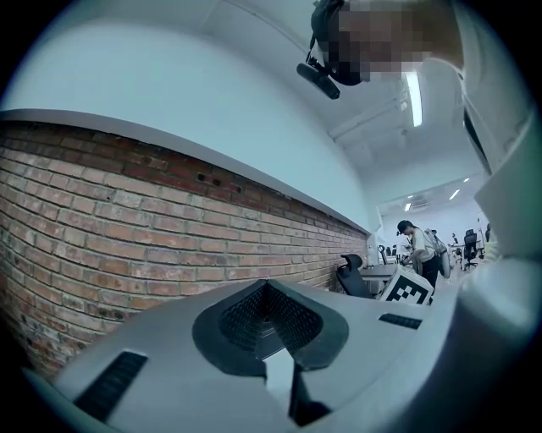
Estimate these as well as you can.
Query: How far away from the viewer does the spot at [373, 174] sit?
a. 8.8 feet
b. 4.4 feet
c. 2.2 feet
d. 17.8 feet
Result: a
Query: I'm trying to figure out if the spot at [323, 117] or the spot at [200, 288] is closer to the camera. Which?
a. the spot at [323, 117]
b. the spot at [200, 288]
Result: b
Query: What is the direct line distance between the spot at [323, 117] and the spot at [331, 224]?
a. 6.2 feet
b. 3.3 feet
Result: a
Query: How far away from the viewer does the spot at [278, 261] sit?
a. 3.6 feet
b. 1.5 feet
c. 1.0 feet
d. 2.4 feet
Result: d
